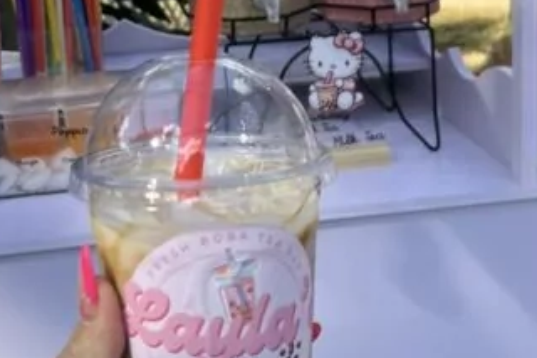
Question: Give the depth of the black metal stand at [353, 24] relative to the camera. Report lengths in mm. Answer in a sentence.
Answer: The black metal stand at [353, 24] is at a depth of 2263mm.

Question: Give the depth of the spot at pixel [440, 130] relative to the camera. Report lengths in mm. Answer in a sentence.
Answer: The spot at pixel [440, 130] is at a depth of 2252mm.

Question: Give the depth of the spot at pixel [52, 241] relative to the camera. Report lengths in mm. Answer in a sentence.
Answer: The spot at pixel [52, 241] is at a depth of 2004mm.

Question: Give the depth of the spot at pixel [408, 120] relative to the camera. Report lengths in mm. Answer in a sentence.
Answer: The spot at pixel [408, 120] is at a depth of 2276mm.

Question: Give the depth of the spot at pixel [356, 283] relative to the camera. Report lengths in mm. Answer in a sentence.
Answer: The spot at pixel [356, 283] is at a depth of 2057mm.

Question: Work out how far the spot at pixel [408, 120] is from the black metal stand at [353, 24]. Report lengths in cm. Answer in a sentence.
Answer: The straight-line distance between the spot at pixel [408, 120] and the black metal stand at [353, 24] is 14.8cm.

